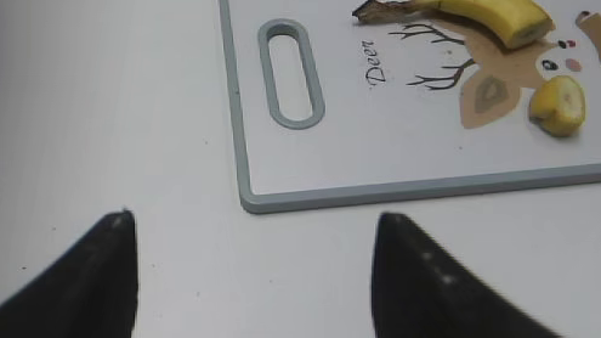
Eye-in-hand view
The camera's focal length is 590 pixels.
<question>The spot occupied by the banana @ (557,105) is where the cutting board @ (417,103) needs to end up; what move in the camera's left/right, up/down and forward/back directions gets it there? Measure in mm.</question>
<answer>84 millimetres to the right; 0 millimetres down; 29 millimetres back.</answer>
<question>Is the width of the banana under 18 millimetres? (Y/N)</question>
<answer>N.</answer>
